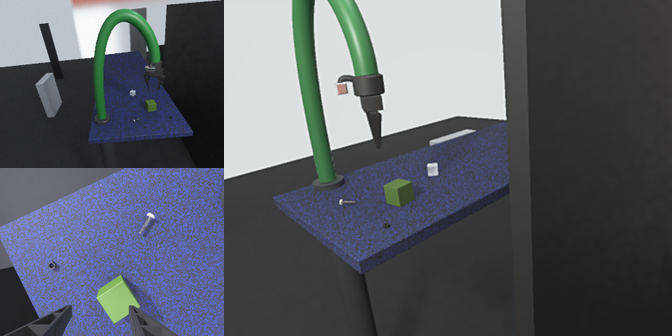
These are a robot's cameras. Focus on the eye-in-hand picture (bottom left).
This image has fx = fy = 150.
quick check: the cube located at 117,299 left or right of the tool tip
a) right
b) left
-> a) right
What tool-frame translation puts the tip on the bolt located at 147,222?
a) left 7 cm / down 9 cm / forward 15 cm
b) right 7 cm / up 9 cm / forward 15 cm
c) left 7 cm / up 9 cm / forward 15 cm
d) right 7 cm / down 9 cm / forward 15 cm
-> b) right 7 cm / up 9 cm / forward 15 cm
In gripper-forward terms, how far away is the nut located at 49,266 from the tips?
a) 15 cm
b) 21 cm
-> a) 15 cm
